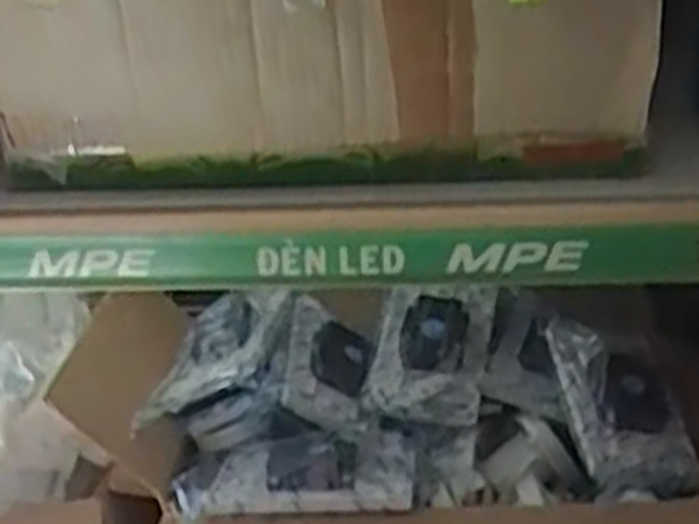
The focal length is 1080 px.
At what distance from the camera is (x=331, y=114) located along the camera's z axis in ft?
1.94

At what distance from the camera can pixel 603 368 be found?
679mm

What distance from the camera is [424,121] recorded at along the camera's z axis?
0.59 meters

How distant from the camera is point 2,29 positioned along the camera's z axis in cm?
54.4

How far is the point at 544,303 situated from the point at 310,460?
209 millimetres

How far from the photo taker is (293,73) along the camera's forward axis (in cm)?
57.9

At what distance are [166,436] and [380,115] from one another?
25.2 centimetres

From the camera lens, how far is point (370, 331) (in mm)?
733

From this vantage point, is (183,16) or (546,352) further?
(546,352)

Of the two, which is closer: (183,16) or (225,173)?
(183,16)

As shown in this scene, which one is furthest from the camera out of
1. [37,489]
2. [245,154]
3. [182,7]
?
[37,489]

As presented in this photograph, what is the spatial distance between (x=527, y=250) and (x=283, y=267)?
0.13 m

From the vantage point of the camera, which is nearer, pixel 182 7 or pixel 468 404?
pixel 182 7

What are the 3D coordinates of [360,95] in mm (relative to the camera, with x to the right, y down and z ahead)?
(6, -90, 583)

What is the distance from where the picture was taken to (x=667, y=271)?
57.8cm

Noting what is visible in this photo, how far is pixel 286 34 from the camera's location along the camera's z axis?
0.57 m

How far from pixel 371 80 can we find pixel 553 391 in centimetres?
24.3

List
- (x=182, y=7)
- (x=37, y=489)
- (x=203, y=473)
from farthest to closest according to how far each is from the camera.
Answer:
(x=37, y=489)
(x=203, y=473)
(x=182, y=7)

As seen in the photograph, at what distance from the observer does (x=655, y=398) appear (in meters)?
0.67

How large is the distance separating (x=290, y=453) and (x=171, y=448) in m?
0.09

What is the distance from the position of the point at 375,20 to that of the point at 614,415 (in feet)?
0.91

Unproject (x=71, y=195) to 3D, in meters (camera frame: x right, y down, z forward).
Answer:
(-0.162, -0.039, 0.623)

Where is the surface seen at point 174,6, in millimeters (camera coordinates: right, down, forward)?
(-90, -131, 548)
